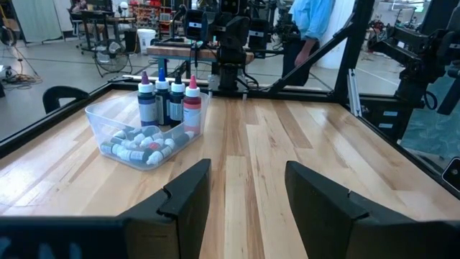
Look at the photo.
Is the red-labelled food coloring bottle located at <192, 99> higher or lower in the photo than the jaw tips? In the photo, the red-labelled food coloring bottle located at <192, 99> appears higher than the jaw tips.
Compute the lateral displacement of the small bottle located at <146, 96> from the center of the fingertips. Around 19cm to the left.
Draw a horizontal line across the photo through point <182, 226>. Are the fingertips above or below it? The fingertips appear above point <182, 226> in the photo.
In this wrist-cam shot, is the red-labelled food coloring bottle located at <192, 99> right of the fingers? No.
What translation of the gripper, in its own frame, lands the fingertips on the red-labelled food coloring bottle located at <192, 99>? Shift 9cm to the left, 4cm down and 36cm forward.
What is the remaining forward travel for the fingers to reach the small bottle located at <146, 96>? Around 38cm to go.
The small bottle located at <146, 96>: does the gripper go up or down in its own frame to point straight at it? To aim directly at the small bottle located at <146, 96>, the end effector must shift, in its own frame, down.
